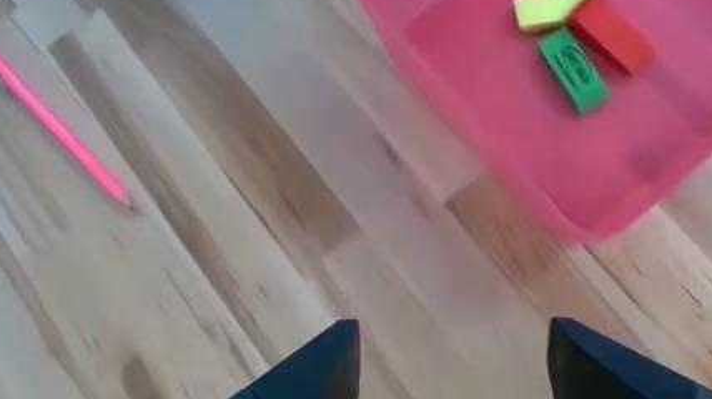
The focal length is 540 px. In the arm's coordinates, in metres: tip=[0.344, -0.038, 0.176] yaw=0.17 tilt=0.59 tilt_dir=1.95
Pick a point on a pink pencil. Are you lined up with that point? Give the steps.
Pink pencil: pixel (47, 115)
Going straight down, the gripper lands at: (477, 357)
Error right in the picture ≈ -0.266 m
Error up in the picture ≈ 0.151 m
Picture right, in the arm's axes = (cos(yaw), sin(yaw)) = (cos(0.17), sin(0.17)) = (0.986, 0.169)
Picture up, in the arm's axes = (-sin(yaw), cos(yaw)) = (-0.169, 0.986)
Move = error right × picture right + error up × picture up = -0.266 × (0.986, 0.169) + 0.151 × (-0.169, 0.986) = (-0.288, 0.104) m
New position = tip + move = (0.344, -0.038) + (-0.288, 0.104) = (0.056, 0.066) m
Distance to move = √((-0.288)² + 0.104²) = 0.306 m
Lined up (within 0.02 m)? 0.306 ≥ 0.02, so no
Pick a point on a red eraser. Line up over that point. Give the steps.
Red eraser: pixel (611, 32)
Going straight down, the gripper lands at: (477, 357)
Error right in the picture ≈ 0.080 m
Error up in the picture ≈ 0.179 m
Picture right, in the arm's axes = (cos(yaw), sin(yaw)) = (cos(0.17), sin(0.17)) = (0.986, 0.169)
Picture up, in the arm's axes = (-sin(yaw), cos(yaw)) = (-0.169, 0.986)
Move = error right × picture right + error up × picture up = 0.080 × (0.986, 0.169) + 0.179 × (-0.169, 0.986) = (0.049, 0.190) m
New position = tip + move = (0.344, -0.038) + (0.049, 0.190) = (0.393, 0.152) m
Distance to move = √(0.049² + 0.190²) = 0.196 m
Lined up before moving (within 0.02 m)? 0.196 ≥ 0.02, so no
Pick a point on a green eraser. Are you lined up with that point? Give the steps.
Green eraser: pixel (574, 72)
Going straight down, the gripper lands at: (477, 357)
Error right in the picture ≈ 0.059 m
Error up in the picture ≈ 0.157 m
Picture right, in the arm's axes = (cos(yaw), sin(yaw)) = (cos(0.17), sin(0.17)) = (0.986, 0.169)
Picture up, in the arm's axes = (-sin(yaw), cos(yaw)) = (-0.169, 0.986)
Move = error right × picture right + error up × picture up = 0.059 × (0.986, 0.169) + 0.157 × (-0.169, 0.986) = (0.032, 0.165) m
New position = tip + move = (0.344, -0.038) + (0.032, 0.165) = (0.376, 0.127) m
Distance to move = √(0.032² + 0.165²) = 0.168 m
Lined up (within 0.02 m)? 0.168 ≥ 0.02, so no
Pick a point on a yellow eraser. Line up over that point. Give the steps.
Yellow eraser: pixel (553, 10)
Going straight down, the gripper lands at: (477, 357)
Error right in the picture ≈ 0.050 m
Error up in the picture ≈ 0.196 m
Picture right, in the arm's axes = (cos(yaw), sin(yaw)) = (cos(0.17), sin(0.17)) = (0.986, 0.169)
Picture up, in the arm's axes = (-sin(yaw), cos(yaw)) = (-0.169, 0.986)
Move = error right × picture right + error up × picture up = 0.050 × (0.986, 0.169) + 0.196 × (-0.169, 0.986) = (0.016, 0.202) m
New position = tip + move = (0.344, -0.038) + (0.016, 0.202) = (0.360, 0.164) m
Distance to move = √(0.016² + 0.202²) = 0.203 m
Lined up before moving (within 0.02 m)? 0.203 ≥ 0.02, so no
